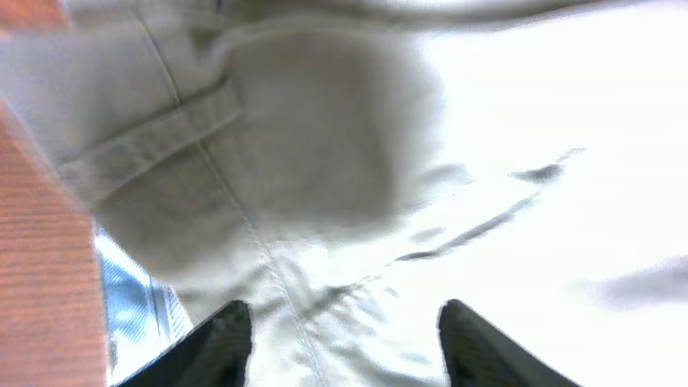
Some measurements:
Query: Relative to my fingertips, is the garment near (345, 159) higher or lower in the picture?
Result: Higher
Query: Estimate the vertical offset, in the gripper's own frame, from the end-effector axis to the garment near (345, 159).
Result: Up: 0.8 inches
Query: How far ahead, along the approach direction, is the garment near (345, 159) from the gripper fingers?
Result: Approx. 2.6 inches
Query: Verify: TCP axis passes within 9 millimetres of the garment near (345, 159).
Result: No
